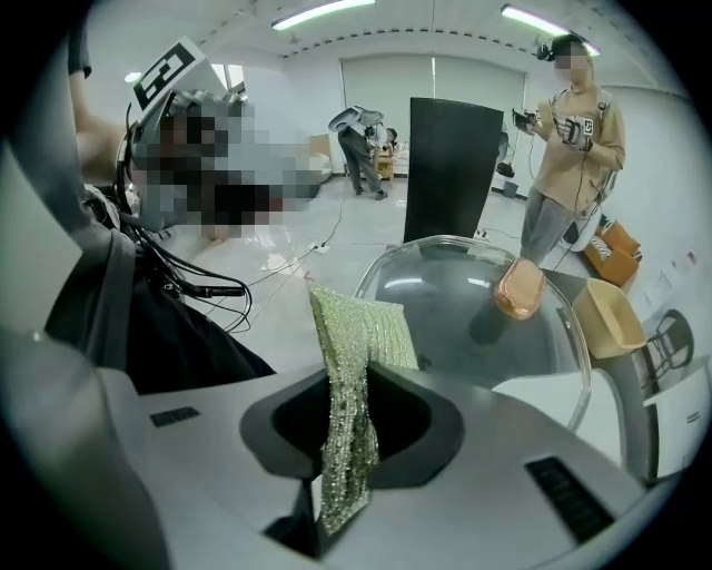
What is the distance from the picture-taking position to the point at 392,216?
1974 mm

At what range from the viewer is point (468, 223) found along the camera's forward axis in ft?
2.247

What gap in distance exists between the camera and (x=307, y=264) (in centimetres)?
145.3

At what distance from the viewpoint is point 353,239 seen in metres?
1.664

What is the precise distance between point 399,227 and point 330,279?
1017 mm

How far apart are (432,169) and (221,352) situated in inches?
34.64

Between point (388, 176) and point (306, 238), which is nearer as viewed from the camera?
point (306, 238)

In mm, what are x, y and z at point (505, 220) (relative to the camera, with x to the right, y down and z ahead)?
(2107, -851, 1824)

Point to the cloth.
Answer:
(347, 366)

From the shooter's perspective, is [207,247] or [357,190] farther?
[357,190]

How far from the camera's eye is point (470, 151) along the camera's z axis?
476 mm

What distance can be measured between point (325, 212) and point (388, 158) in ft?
6.039

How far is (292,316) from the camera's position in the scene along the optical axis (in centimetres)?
108.9

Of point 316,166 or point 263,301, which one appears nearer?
point 263,301

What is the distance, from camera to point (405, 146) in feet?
9.730

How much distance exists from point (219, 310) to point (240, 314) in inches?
10.02

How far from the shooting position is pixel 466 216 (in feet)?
2.189

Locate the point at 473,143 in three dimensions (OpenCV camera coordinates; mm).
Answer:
(443, -526, 447)

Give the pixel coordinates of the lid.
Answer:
(445, 324)
